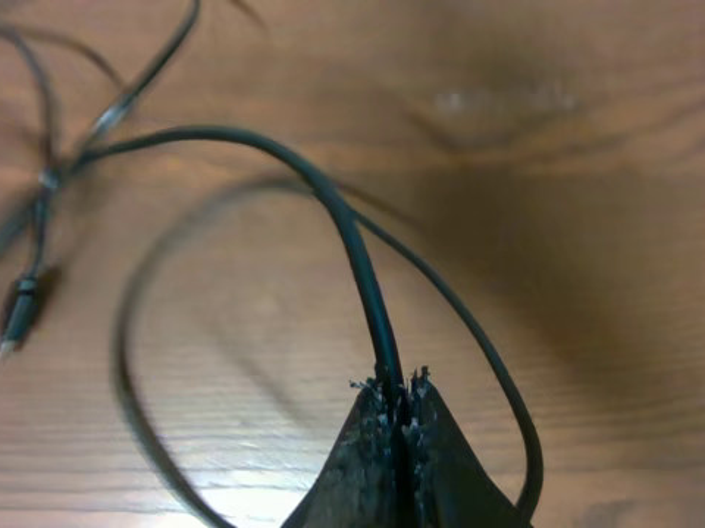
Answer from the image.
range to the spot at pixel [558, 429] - 24.5 centimetres
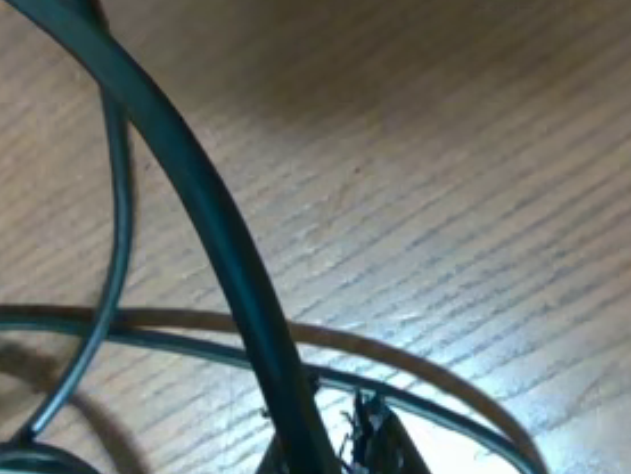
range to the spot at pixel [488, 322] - 18.4 centimetres
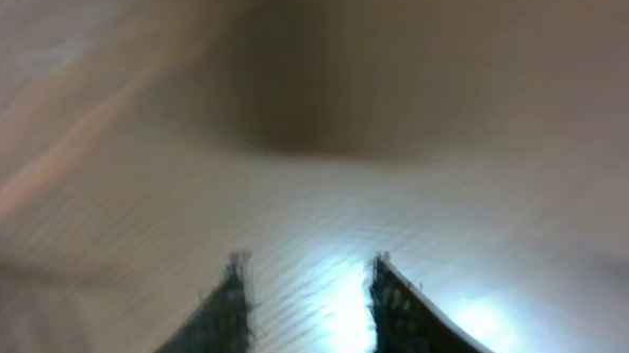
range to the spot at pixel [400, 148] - 14.9 centimetres
